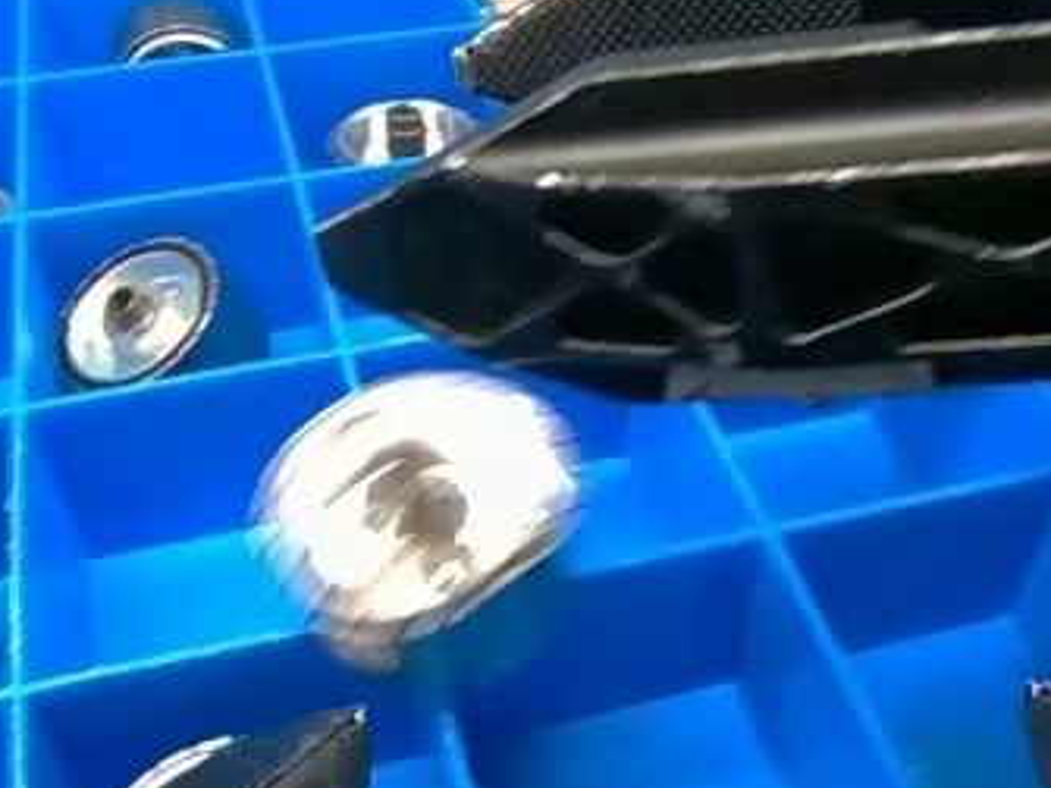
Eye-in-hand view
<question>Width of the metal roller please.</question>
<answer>I'd put it at 4.3 cm.</answer>
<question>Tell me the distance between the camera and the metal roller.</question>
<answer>I'd say 16.1 cm.</answer>
